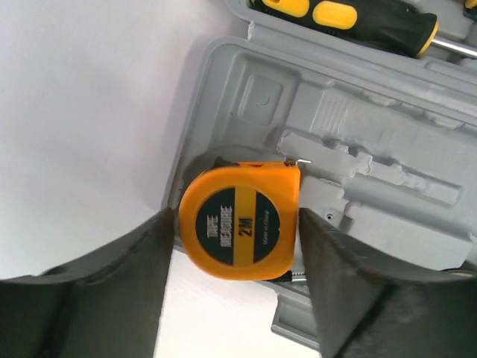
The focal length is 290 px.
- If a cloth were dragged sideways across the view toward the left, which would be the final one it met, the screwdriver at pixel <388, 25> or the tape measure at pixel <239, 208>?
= the tape measure
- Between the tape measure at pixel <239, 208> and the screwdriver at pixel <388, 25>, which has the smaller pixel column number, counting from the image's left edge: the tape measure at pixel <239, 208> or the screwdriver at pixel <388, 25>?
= the tape measure
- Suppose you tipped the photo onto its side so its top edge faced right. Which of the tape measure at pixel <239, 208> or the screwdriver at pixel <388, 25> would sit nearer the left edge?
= the tape measure
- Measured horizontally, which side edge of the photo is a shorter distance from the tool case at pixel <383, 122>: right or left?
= right
